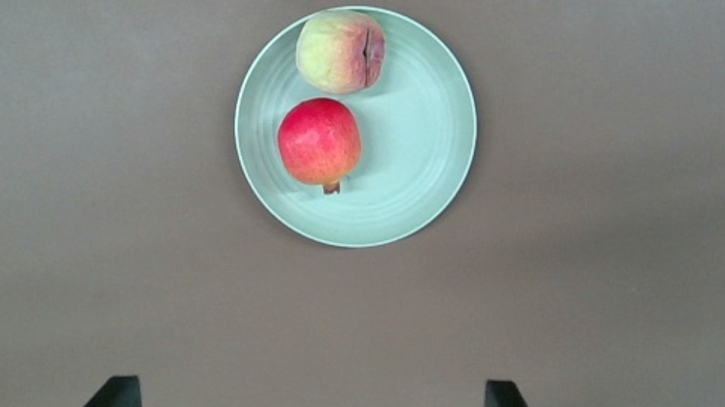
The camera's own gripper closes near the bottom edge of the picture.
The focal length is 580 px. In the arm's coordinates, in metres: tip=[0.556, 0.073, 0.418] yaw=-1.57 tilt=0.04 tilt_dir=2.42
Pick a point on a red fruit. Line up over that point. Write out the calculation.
Red fruit: pixel (318, 134)
Going straight down, the gripper lands at: (353, 180)
Offset right in the image ≈ -0.027 m
Offset up in the image ≈ 0.051 m
Image right, in the arm's axes = (cos(yaw), sin(yaw)) = (cos(-1.57), sin(-1.57)) = (0.001, -1.000)
Image up, in the arm's axes = (-sin(yaw), cos(yaw)) = (1.000, 0.001)
Move = offset right * image right + offset up * image up = -0.027 * (0.001, -1.000) + 0.051 * (1.000, 0.001) = (0.051, 0.027) m
Target = tip + move = (0.556, 0.073) + (0.051, 0.027) = (0.607, 0.100) m
Distance to move = sqrt(0.051^2 + 0.027^2) = 0.058 m
Lined up already (within 0.02 m)? 0.058 >= 0.02, so no
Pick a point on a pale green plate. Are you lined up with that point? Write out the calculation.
Pale green plate: pixel (415, 114)
Going straight down, the gripper lands at: (353, 180)
Offset right in the image ≈ 0.061 m
Offset up in the image ≈ 0.064 m
Image right, in the arm's axes = (cos(yaw), sin(yaw)) = (cos(-1.57), sin(-1.57)) = (0.001, -1.000)
Image up, in the arm's axes = (-sin(yaw), cos(yaw)) = (1.000, 0.001)
Move = offset right * image right + offset up * image up = 0.061 * (0.001, -1.000) + 0.064 * (1.000, 0.001) = (0.064, -0.061) m
Target = tip + move = (0.556, 0.073) + (0.064, -0.061) = (0.620, 0.012) m
Distance to move = sqrt(0.064^2 + (-0.061)^2) = 0.088 m
Lined up (within 0.02 m)? 0.088 >= 0.02, so no
